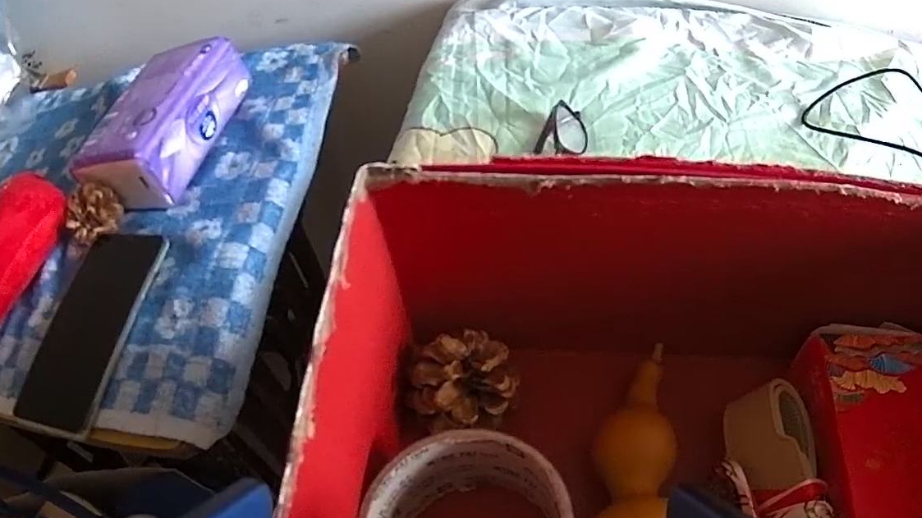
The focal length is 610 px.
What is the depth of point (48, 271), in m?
0.418
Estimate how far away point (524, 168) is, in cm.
22.4
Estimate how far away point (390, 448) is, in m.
0.280
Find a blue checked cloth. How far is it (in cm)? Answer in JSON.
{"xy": [236, 253], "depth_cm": 40.5}
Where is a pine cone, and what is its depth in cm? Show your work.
Location: (463, 378)
Opposite edges: (405, 384), (515, 376)
Span in the image = √((515 − 405)² + (384 − 376)²) = 110 px
Actual span ≈ 5.2 cm
Distance from the camera = focal length × actual span / span in the image = 610 × 5.2 / 110 = 28.8 cm
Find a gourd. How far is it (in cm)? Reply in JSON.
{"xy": [634, 515], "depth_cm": 22.4}
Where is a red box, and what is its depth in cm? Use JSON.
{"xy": [704, 253], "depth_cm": 24.8}
